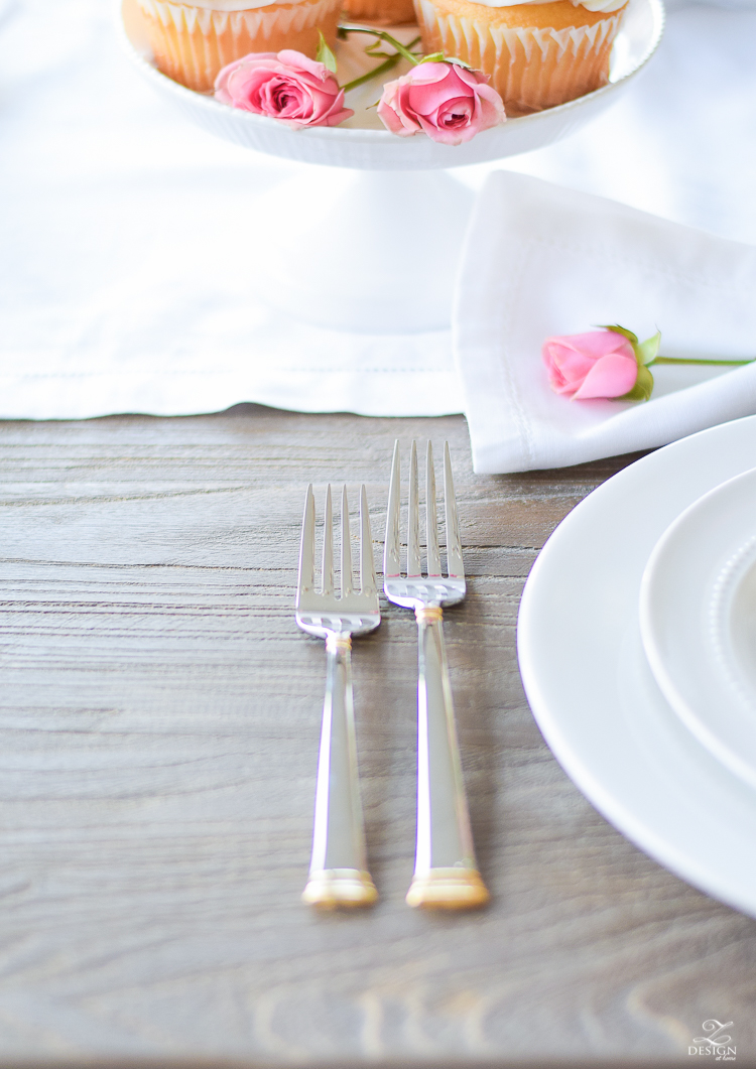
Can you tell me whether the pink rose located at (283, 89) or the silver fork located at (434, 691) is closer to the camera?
the silver fork

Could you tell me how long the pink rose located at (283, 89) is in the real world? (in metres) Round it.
about 0.05 metres

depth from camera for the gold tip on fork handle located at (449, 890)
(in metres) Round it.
about 0.33 metres

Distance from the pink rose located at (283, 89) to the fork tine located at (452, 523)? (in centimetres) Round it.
about 19 centimetres

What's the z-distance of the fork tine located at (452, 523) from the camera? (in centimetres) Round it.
about 44 centimetres

